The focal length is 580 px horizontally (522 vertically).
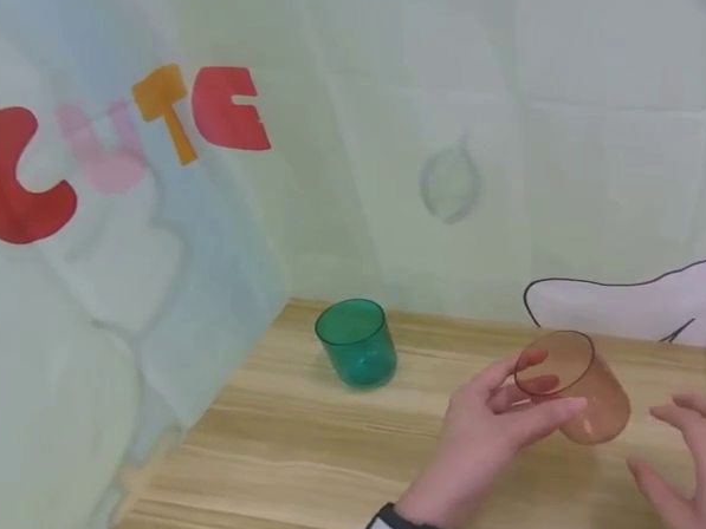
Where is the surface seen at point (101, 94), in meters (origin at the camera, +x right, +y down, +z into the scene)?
(-0.187, -0.148, 0.534)

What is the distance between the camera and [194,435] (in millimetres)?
687

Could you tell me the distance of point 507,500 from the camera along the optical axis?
53.3 centimetres

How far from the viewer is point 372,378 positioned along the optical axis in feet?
2.22

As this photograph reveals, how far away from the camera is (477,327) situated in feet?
2.40

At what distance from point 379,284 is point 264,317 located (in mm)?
148

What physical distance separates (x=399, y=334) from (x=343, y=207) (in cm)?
21.0

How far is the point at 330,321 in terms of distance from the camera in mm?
645

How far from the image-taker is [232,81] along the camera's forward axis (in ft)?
2.01

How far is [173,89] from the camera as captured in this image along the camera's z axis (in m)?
0.60

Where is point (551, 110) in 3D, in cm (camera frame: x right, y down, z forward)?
(17.0, -15.3, 48.7)

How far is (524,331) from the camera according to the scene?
2.322ft

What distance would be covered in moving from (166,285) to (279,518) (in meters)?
0.27

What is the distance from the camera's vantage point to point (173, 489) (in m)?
0.64

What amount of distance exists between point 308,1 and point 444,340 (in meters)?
0.46

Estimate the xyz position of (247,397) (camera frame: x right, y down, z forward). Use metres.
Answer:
(-0.112, 0.165, 0.711)
